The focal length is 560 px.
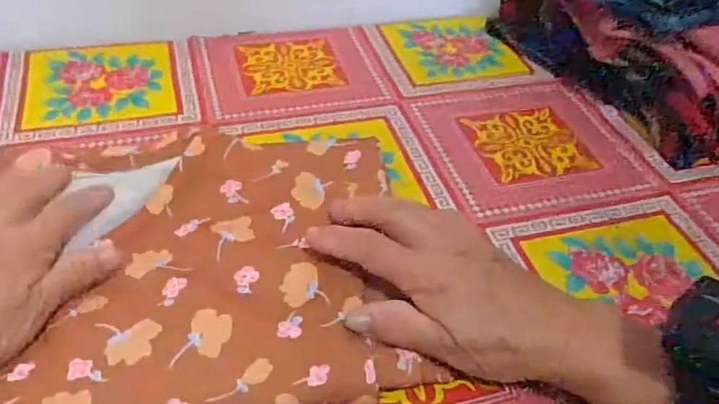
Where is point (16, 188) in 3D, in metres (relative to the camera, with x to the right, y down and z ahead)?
(-0.219, -0.008, 0.354)

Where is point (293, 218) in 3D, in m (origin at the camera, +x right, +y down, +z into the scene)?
(-0.042, 0.011, 0.357)

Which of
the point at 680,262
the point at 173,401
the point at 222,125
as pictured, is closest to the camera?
the point at 173,401

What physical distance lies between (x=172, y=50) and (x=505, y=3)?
0.318 meters

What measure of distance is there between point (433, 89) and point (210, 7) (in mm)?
347

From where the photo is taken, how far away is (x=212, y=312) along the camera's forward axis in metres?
0.294

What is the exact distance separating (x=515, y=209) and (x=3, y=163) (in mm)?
354

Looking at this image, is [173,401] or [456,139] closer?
[173,401]

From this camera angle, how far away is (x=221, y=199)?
0.370m

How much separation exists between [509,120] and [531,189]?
8.2 cm

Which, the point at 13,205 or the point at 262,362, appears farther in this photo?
the point at 13,205

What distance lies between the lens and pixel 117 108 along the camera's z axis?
1.475 feet

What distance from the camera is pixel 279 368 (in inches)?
10.84

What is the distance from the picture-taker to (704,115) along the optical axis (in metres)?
0.425

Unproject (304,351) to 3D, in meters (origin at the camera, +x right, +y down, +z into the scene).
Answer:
(-0.028, 0.077, 0.282)

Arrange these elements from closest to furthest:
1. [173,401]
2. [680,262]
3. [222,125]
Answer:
[173,401] → [680,262] → [222,125]

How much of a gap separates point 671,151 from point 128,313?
0.409m

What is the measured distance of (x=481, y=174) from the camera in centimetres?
42.0

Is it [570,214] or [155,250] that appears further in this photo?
[570,214]

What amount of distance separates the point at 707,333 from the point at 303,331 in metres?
0.184

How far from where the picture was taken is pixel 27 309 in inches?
11.04

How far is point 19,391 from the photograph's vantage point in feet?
0.843

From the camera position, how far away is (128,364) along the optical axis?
0.271 metres
